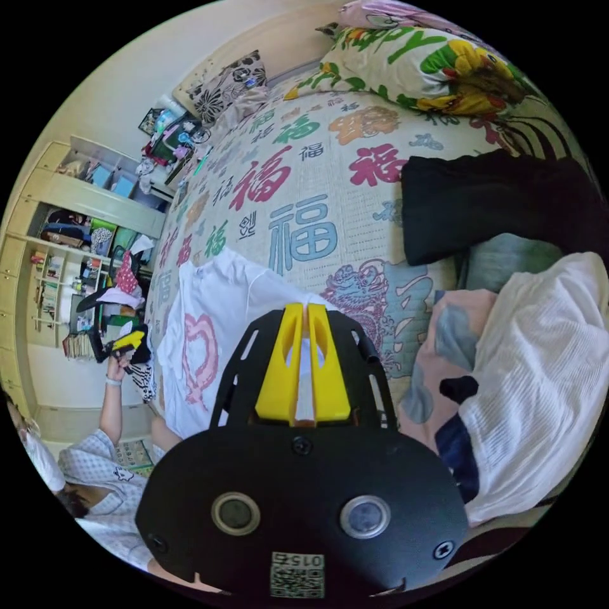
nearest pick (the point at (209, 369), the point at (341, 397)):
The point at (341, 397)
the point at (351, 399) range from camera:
6.2 centimetres
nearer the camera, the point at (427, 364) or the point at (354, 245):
The point at (427, 364)
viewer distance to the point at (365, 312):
23.5 centimetres
